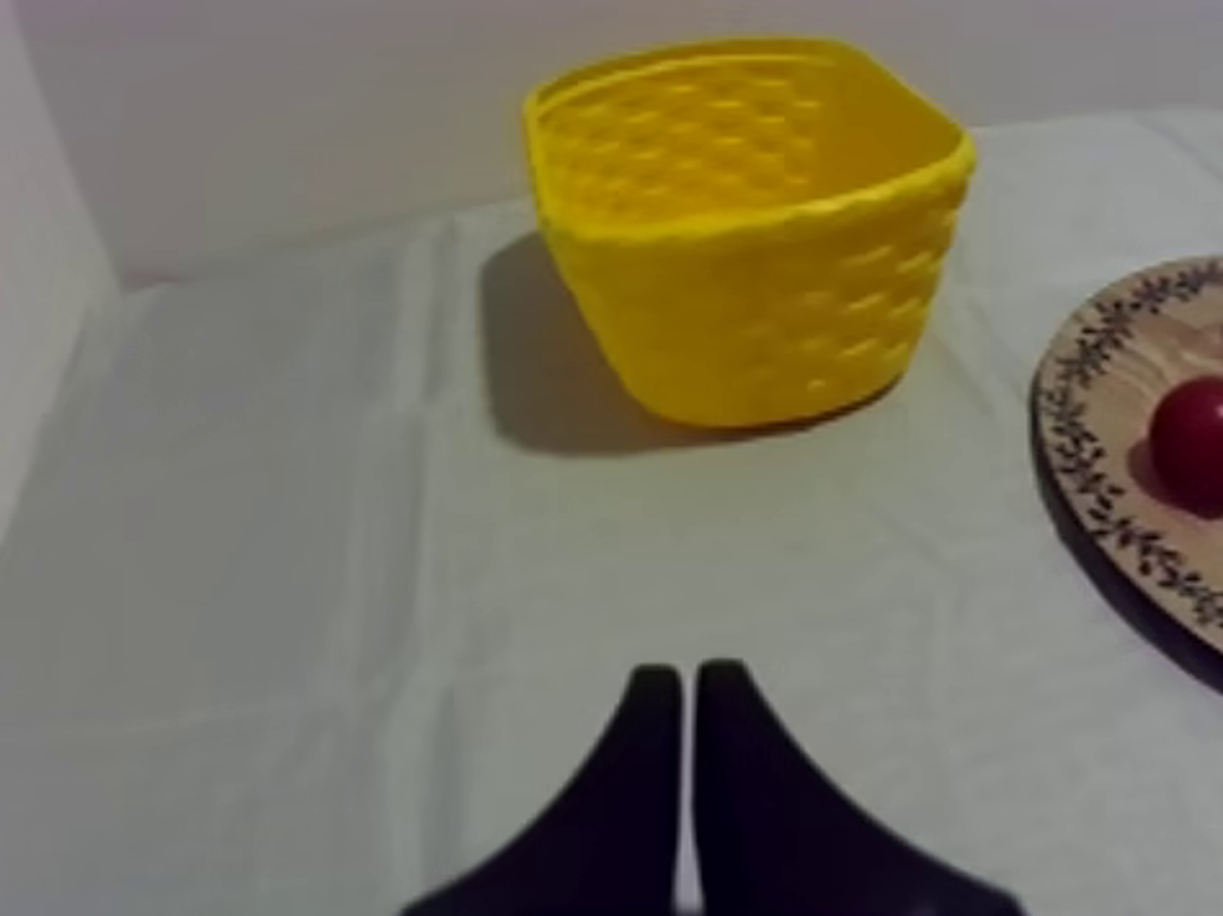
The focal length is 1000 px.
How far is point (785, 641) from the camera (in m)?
0.359
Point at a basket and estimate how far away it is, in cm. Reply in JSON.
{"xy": [746, 169], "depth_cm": 57.7}
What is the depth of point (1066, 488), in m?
0.379
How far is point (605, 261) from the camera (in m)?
0.380
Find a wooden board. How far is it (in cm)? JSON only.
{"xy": [1180, 321], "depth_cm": 46.0}
